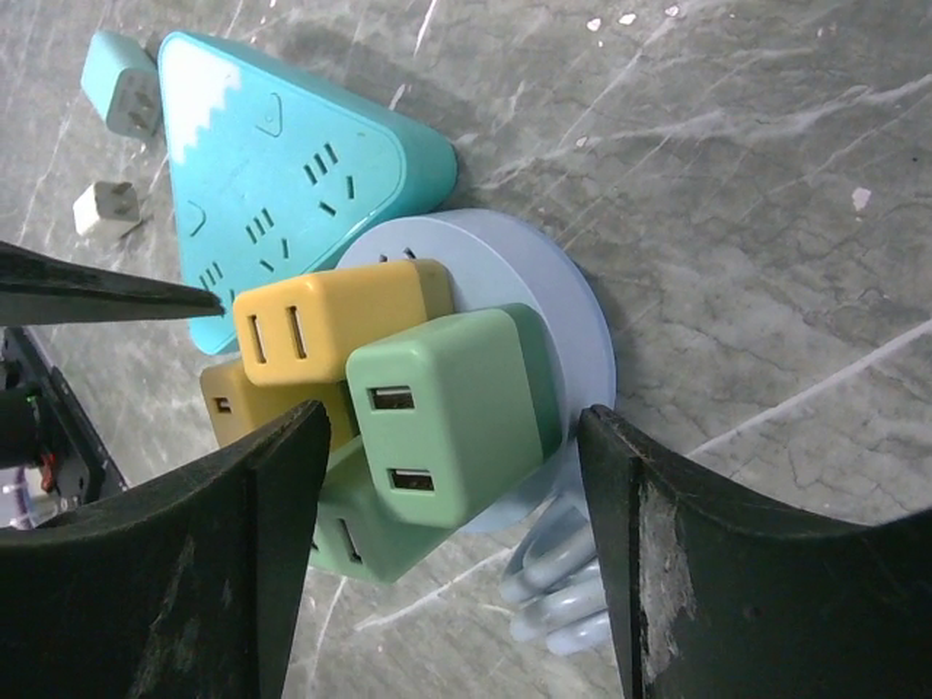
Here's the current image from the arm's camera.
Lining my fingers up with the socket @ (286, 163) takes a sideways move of 7 cm to the left.
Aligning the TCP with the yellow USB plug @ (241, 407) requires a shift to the left.
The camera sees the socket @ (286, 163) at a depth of 21 cm.
